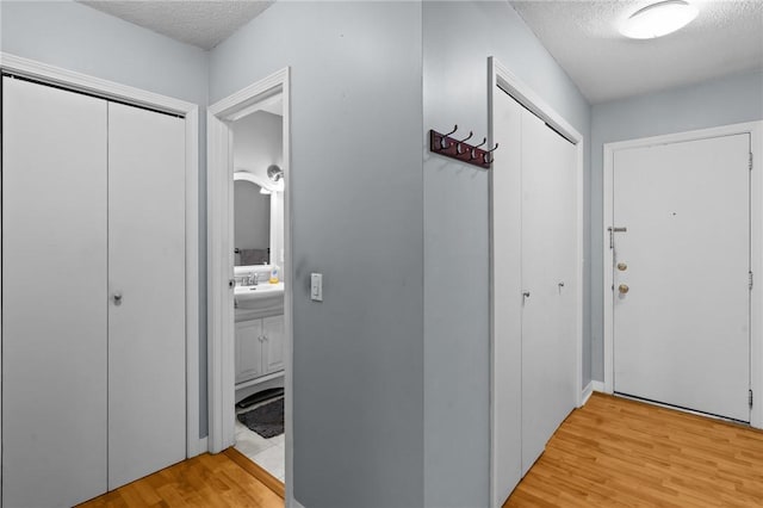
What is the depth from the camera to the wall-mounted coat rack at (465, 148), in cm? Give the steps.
Edge pixels: (428, 133), (493, 155)
Physical span parallel to the image plane ≈ 26.0 cm
Span in the image = √((493 − 428)² + (155 − 133)²) = 69 px
Focal length ≈ 380 px
Depth = focal length × physical span / span in the image = 380 × 26.0 / 69 = 143.2 cm
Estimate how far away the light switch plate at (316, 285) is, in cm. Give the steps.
Edge pixels: (316, 272), (316, 301)
Physical span parallel to the image plane ≈ 12.6 cm
Span in the image = 301 − 272 = 29 px
Depth = focal length × physical span / span in the image = 380 × 12.6 / 29 = 165.1 cm
